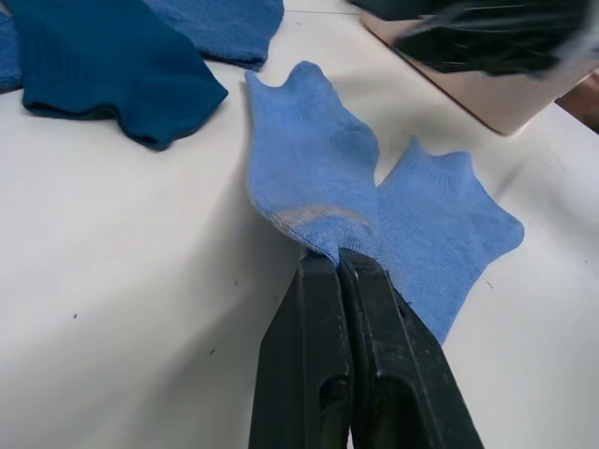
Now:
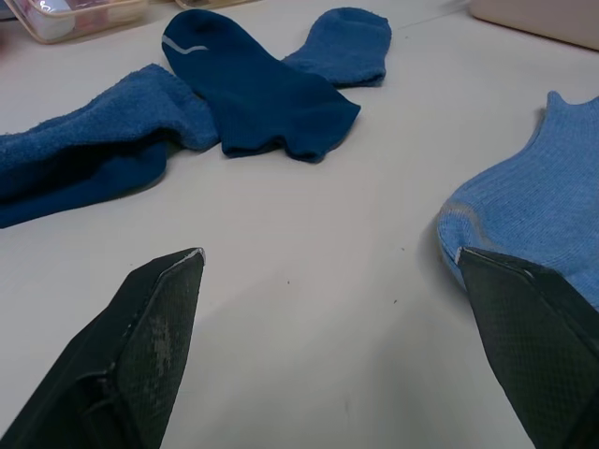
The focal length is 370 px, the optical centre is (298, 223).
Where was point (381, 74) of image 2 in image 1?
[261, 59]
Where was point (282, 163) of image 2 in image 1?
[111, 138]
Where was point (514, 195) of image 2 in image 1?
hidden
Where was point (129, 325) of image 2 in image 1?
on the gripper
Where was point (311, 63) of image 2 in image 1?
[182, 17]
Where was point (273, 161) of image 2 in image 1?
[100, 133]
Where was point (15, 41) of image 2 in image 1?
out of view
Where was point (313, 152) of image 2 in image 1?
[155, 136]
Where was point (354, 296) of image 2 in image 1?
[160, 346]
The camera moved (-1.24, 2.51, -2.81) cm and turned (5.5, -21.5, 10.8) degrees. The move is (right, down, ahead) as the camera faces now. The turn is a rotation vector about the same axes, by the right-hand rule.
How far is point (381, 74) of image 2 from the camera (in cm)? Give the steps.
Same point in image 1: (261, 59)
Lens distortion: small
Without the rotation = (261, 59) rotated by (-5.5, 21.5, -10.8) degrees = (374, 94)
Parallax in y = 94 - 74 = 20 px
Pixels from centre = 94 - 223 = -129 px
Depth = (focal length * move down - pixels from centre * move ahead) / parallax = (370 * 2.51 - (-129) * (-2.81)) / 20 = (928.7 - 362.49) / 20 = 566.21 / 20 = 28.3 cm
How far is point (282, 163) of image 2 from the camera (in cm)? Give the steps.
Same point in image 1: (111, 138)
Lens distortion: small
Without the rotation = (111, 138) rotated by (-5.5, 21.5, -10.8) degrees = (257, 202)
Parallax in y = 202 - 163 = 39 px
Pixels from centre = 202 - 223 = -21 px
Depth = (focal length * move down - pixels from centre * move ahead) / parallax = (370 * 2.51 - (-21) * (-2.81)) / 39 = (928.7 - 59.01) / 39 = 869.69 / 39 = 22.3 cm
